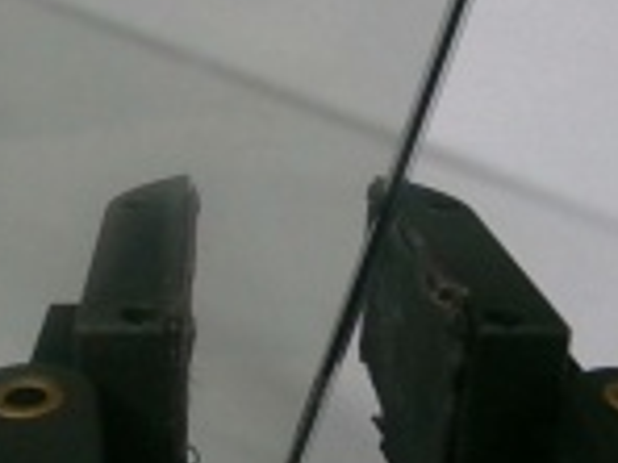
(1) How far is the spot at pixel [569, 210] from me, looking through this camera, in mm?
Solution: 221 mm
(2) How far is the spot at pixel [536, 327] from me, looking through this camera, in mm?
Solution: 75 mm
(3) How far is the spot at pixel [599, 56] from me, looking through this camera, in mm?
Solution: 258 mm
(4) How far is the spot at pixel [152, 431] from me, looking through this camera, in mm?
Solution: 73 mm
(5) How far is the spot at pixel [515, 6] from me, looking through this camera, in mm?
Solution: 273 mm
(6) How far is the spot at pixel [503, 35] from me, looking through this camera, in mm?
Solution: 264 mm
